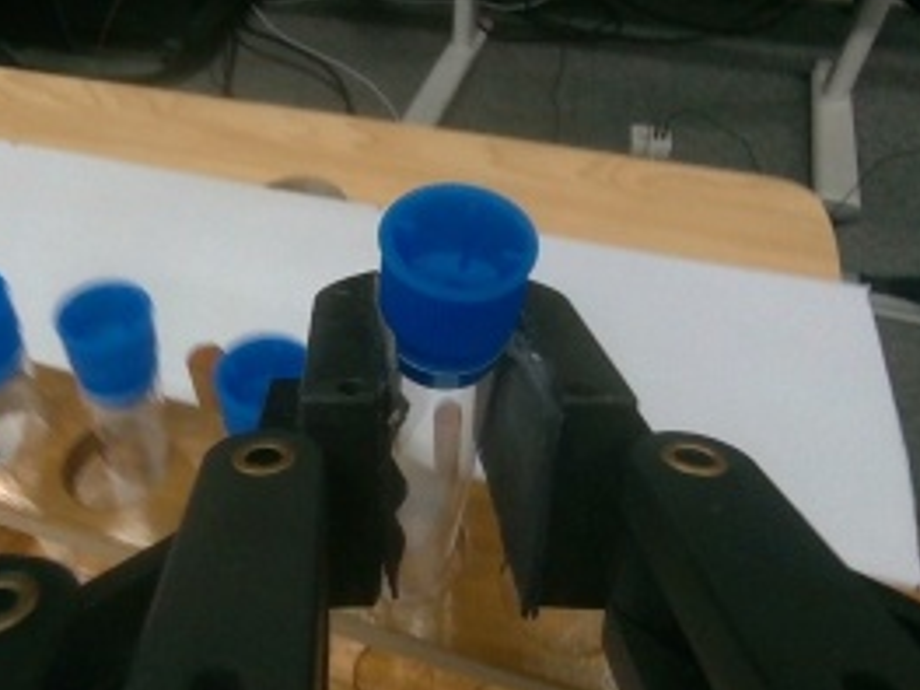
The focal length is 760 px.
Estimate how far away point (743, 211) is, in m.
0.364
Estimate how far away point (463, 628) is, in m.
0.127
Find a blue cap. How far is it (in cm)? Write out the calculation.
Pixel: (435, 215)
Edges: (458, 187), (458, 383)
Apparent size = 383 - 187 = 196 px
Actual size ≈ 2.1 cm
Distance from the camera = focal length × actual size / apparent size = 760 × 2.1 / 196 = 8.1 cm
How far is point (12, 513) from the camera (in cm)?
14.9
